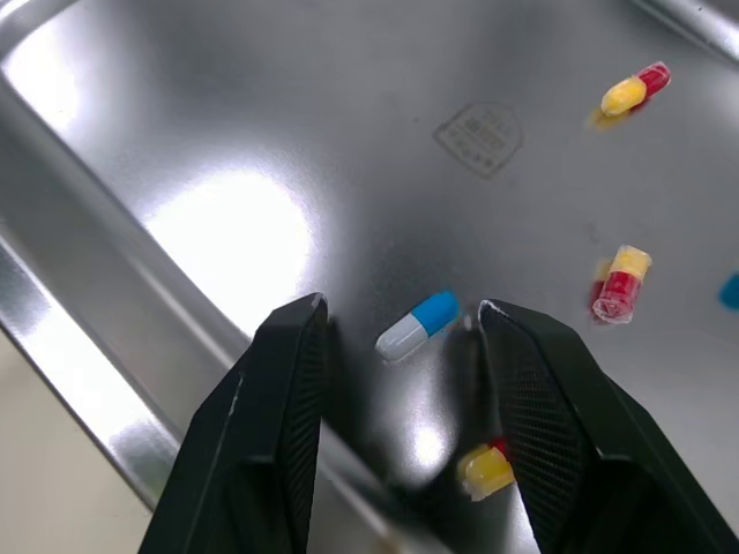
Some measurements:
larger camera distance the point at (45, 34) or the point at (19, 474)	point at (45, 34)
more distant: the point at (259, 88) or the blue-white capsule at (418, 326)	point at (259, 88)
the point at (360, 215) distance from viewpoint (millimetres)	118
real distance the point at (360, 215) to the point at (19, 474) (millimetres)	93
sensor-to-point at (42, 134) distance (millimetres)	121
range to the point at (194, 83) (millimetres)	127
the point at (267, 233) distance from lens (millimetres)	115
